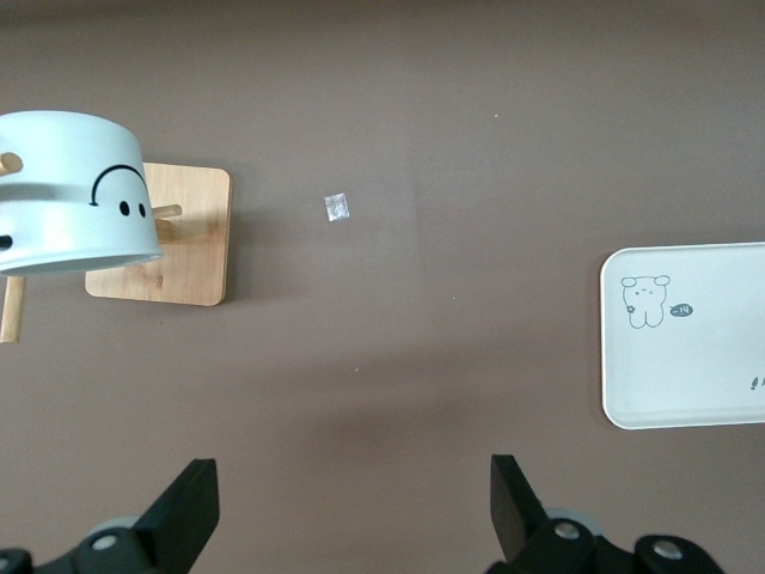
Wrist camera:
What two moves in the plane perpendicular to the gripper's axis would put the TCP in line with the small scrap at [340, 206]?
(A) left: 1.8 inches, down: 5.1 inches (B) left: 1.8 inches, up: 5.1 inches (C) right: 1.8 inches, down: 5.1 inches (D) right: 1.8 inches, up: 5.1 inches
(B)

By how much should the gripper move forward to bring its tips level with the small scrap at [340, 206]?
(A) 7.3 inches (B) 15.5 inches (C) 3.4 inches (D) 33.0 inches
(B)

